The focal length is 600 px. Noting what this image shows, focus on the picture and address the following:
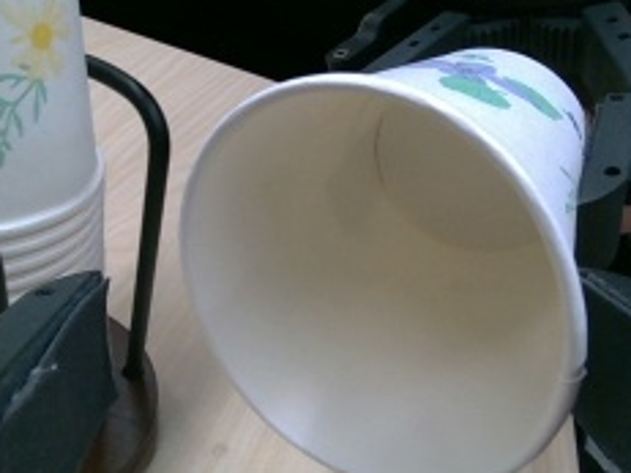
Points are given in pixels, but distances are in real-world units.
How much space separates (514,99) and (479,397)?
0.06 metres

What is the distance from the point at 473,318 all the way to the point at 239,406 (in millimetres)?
142

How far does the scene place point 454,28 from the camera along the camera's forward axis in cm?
18.7

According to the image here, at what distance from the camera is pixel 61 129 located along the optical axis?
13.8 cm

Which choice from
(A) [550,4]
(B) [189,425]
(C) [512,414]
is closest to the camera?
(C) [512,414]

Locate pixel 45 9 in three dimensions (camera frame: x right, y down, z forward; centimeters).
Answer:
(-5.7, -4.8, 12.3)

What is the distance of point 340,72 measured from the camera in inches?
7.40

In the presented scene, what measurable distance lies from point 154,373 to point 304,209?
5.32 inches

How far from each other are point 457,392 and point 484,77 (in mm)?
60

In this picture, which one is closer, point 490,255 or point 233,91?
point 490,255

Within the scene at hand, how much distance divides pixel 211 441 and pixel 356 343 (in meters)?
0.12

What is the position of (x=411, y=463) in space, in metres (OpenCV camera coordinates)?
(0.017, 0.042, 0.108)

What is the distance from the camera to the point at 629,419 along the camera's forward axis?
0.08m

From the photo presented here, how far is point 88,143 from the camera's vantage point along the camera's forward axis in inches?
6.06

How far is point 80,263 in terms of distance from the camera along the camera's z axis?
16.2 centimetres

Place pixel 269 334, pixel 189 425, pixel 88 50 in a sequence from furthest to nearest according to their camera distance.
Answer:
pixel 88 50
pixel 189 425
pixel 269 334

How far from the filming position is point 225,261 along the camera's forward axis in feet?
0.38

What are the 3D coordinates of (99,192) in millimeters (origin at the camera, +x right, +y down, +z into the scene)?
(-60, -12, 163)

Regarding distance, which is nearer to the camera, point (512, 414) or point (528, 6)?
point (512, 414)

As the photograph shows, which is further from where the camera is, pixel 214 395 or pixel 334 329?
pixel 214 395

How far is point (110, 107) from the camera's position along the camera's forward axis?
44.2 centimetres

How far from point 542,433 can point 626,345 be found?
16 millimetres

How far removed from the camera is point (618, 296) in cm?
7.8
